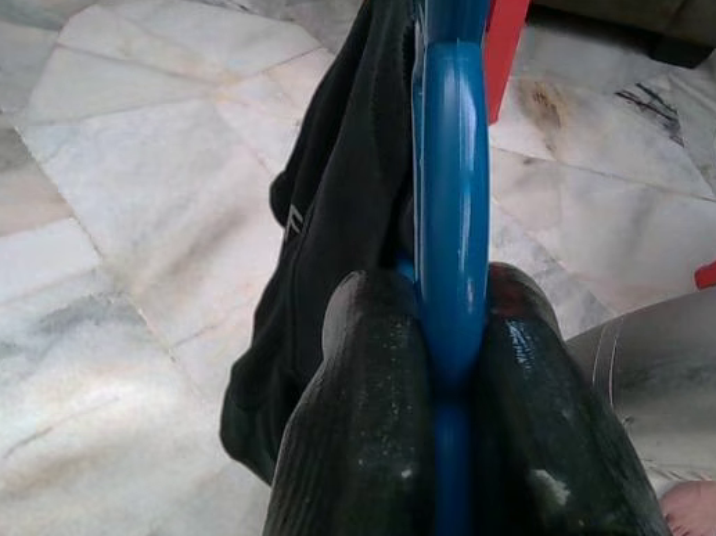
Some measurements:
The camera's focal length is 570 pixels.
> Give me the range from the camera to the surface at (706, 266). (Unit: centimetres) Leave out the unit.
102.9
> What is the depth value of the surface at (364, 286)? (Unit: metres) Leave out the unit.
0.084
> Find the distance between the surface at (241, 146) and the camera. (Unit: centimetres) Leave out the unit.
106.4
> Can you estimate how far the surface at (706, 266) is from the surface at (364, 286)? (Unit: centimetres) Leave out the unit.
116.3
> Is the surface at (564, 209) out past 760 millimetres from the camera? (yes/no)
Yes
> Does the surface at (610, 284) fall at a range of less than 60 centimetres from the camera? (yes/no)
No
